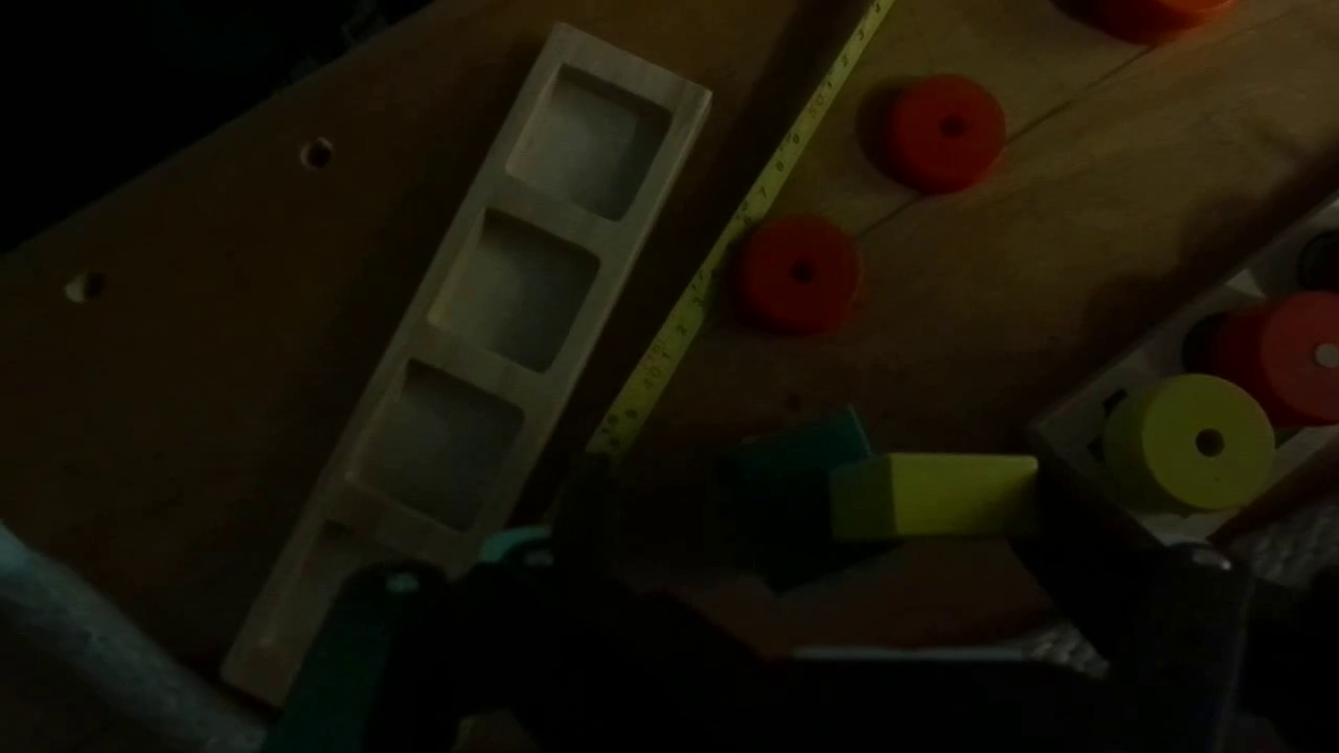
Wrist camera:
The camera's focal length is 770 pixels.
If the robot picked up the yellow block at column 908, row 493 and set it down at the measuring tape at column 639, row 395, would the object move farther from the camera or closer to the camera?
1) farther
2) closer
1
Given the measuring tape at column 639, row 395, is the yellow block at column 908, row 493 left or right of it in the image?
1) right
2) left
1
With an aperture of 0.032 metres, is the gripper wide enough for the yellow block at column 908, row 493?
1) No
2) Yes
2
